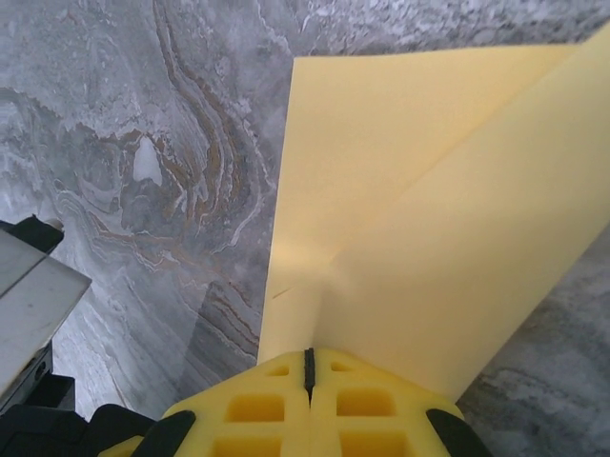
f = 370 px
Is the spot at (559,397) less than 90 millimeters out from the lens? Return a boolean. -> true
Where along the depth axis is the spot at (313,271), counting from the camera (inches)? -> 4 inches or so.
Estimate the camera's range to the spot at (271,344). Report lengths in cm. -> Roughly 11 centimeters.
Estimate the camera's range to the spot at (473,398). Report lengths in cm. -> Roughly 7 centimeters from the viewpoint.
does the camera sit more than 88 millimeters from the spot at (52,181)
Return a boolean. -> true
